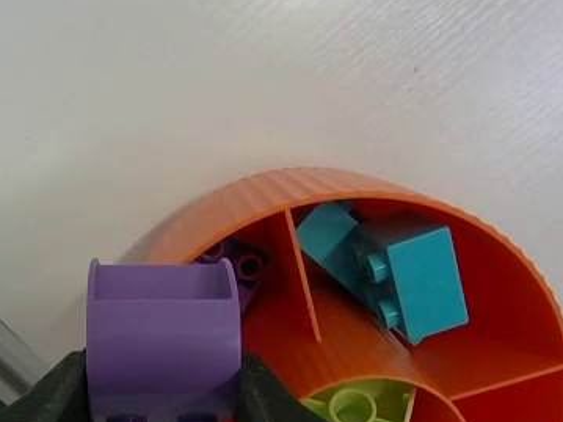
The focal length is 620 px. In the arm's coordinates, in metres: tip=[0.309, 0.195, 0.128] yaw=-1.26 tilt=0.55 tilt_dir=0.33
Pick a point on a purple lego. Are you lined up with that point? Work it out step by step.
Purple lego: at (162, 320)
Going straight down, the gripper lands at: (166, 370)
Gap right in the image: about 0.000 m
Gap up in the image: about 0.017 m
Image right, in the arm's axes = (cos(yaw), sin(yaw)) = (cos(-1.26), sin(-1.26)) = (0.306, -0.952)
Image up, in the arm's axes = (-sin(yaw), cos(yaw)) = (0.952, 0.306)
Move = gap right * image right + gap up * image up = 0.000 * (0.306, -0.952) + 0.017 * (0.952, 0.306) = (0.016, 0.005) m
Goal = tip + move = (0.309, 0.195) + (0.016, 0.005) = (0.325, 0.200) m
Length of the move = sqrt(0.016^2 + 0.005^2) = 0.017 m
Lined up (within 0.02 m)? 0.017 < 0.02, so yes
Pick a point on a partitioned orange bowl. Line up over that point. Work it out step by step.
Partitioned orange bowl: at (493, 378)
Going straight down, the gripper lands at: (166, 370)
Gap right in the image: about 0.099 m
Gap up in the image: about -0.021 m
Image right, in the arm's axes = (cos(yaw), sin(yaw)) = (cos(-1.26), sin(-1.26)) = (0.306, -0.952)
Image up, in the arm's axes = (-sin(yaw), cos(yaw)) = (0.952, 0.306)
Move = gap right * image right + gap up * image up = 0.099 * (0.306, -0.952) + (-0.021) * (0.952, 0.306) = (0.010, -0.101) m
Goal = tip + move = (0.309, 0.195) + (0.010, -0.101) = (0.319, 0.094) m
Length of the move = sqrt(0.010^2 + (-0.101)^2) = 0.101 m
Lined up before the move (within 0.02 m)? 0.101 >= 0.02, so no
